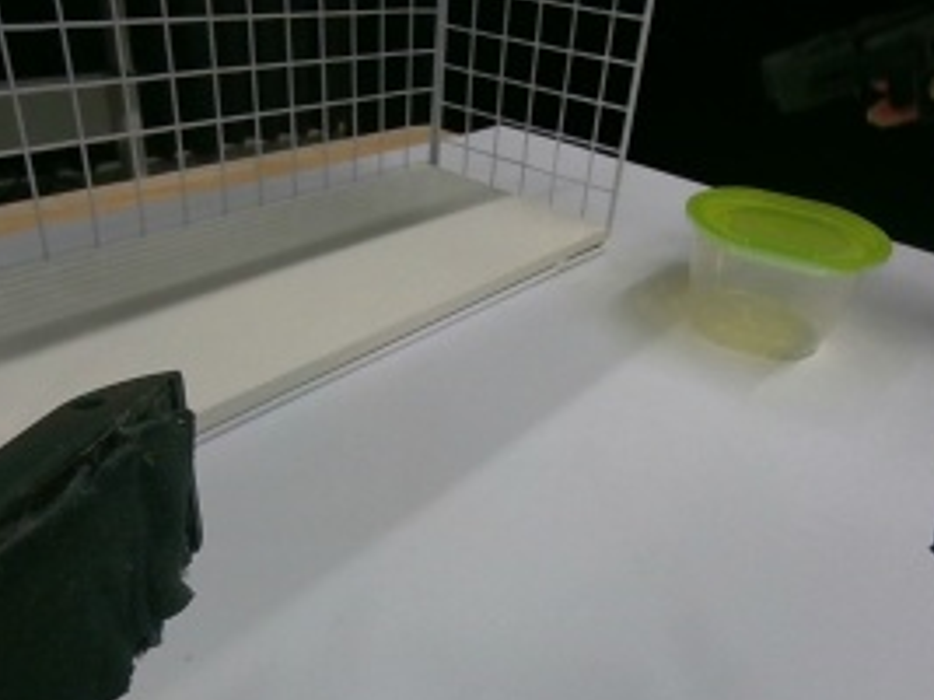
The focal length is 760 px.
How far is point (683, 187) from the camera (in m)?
0.634
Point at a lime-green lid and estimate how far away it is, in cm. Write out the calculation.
Position in the image: (771, 225)
Endpoints: (686, 206), (891, 252)
Span in the image = √((891 − 686)² + (252 − 206)²) = 210 px
True span ≈ 10.1 cm
Depth = focal length × true span ÷ span in the image = 760 × 10.1 ÷ 210 = 36.6 cm
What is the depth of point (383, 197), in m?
0.488
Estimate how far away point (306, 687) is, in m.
0.203
